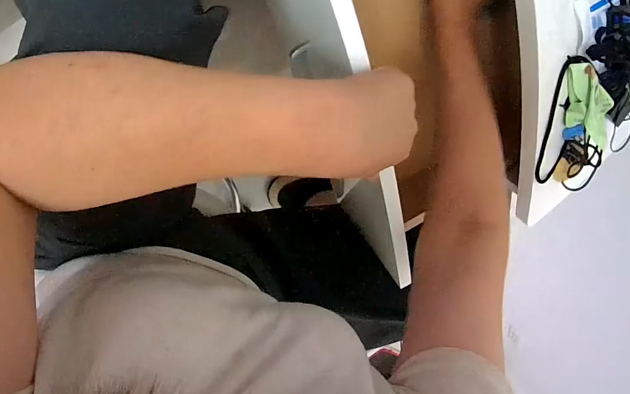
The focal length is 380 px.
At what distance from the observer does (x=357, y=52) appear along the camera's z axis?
0.824ft

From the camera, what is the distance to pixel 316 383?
0.216m

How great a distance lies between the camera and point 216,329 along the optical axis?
215mm

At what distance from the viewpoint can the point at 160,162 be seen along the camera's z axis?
0.164 m

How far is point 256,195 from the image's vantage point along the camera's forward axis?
0.857 metres

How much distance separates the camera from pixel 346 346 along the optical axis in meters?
0.248
